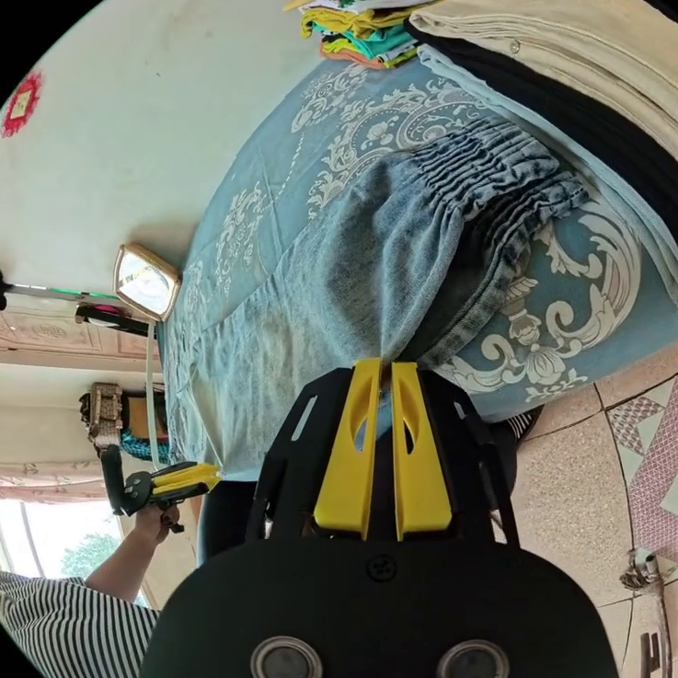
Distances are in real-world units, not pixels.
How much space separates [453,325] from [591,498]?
73.6 centimetres

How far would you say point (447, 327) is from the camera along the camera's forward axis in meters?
0.168

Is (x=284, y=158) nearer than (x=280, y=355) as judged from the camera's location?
No

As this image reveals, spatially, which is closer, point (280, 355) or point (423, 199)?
point (423, 199)

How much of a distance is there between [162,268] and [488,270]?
1.350 m

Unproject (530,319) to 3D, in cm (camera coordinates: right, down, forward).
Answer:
(12.6, -1.6, 14.3)

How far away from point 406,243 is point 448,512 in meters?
0.183

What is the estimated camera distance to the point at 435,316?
17.5cm

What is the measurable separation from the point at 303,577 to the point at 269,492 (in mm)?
29

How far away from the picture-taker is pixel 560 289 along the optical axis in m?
0.129

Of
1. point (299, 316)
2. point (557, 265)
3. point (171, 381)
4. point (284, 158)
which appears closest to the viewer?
point (557, 265)

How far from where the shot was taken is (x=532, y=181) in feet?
0.426

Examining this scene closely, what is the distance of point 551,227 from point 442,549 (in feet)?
0.669

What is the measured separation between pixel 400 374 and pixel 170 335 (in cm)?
141.0

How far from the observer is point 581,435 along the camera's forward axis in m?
0.441

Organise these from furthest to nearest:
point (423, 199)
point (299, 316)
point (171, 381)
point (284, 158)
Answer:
point (171, 381), point (284, 158), point (299, 316), point (423, 199)

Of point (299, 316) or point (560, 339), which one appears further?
point (299, 316)

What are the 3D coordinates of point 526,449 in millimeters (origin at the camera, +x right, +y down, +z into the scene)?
(511, 298, 547)

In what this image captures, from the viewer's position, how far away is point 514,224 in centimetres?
13.8

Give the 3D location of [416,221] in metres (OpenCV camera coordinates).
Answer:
(0.056, -0.091, 0.183)

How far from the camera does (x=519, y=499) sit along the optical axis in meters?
0.527

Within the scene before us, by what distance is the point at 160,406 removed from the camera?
2367 millimetres

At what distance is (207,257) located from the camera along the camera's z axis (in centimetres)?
81.2
